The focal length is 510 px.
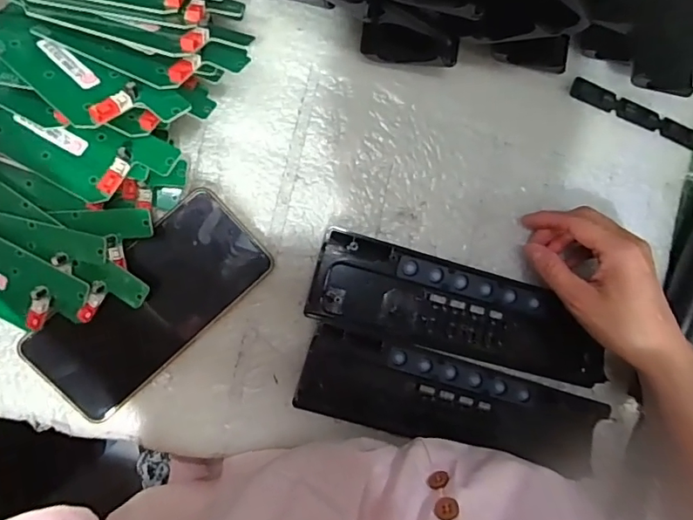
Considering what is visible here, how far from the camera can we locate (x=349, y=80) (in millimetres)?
382

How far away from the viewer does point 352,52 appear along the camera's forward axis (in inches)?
15.03

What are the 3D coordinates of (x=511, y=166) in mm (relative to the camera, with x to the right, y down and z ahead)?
(133, -76, 407)

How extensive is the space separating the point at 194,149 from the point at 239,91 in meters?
0.05

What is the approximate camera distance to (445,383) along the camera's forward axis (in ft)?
1.31

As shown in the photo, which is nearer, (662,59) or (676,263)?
(662,59)

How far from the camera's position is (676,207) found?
0.43 meters

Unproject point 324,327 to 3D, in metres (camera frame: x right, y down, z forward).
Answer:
(-0.016, 0.050, 0.375)

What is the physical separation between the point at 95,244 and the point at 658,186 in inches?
17.30

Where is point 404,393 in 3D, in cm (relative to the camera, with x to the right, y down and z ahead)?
(4.6, 10.3, 39.4)

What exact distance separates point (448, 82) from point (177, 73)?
20.4 centimetres

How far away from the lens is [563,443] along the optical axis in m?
0.41

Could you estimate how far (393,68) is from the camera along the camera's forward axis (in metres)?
0.39

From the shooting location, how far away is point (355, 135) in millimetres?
384

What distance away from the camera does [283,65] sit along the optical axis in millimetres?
373

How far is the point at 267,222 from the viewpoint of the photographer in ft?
1.24

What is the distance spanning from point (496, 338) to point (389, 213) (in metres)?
0.13

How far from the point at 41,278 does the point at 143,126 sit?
11.9 cm

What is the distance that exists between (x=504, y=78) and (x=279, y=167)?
0.628ft

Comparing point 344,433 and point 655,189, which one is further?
point 655,189
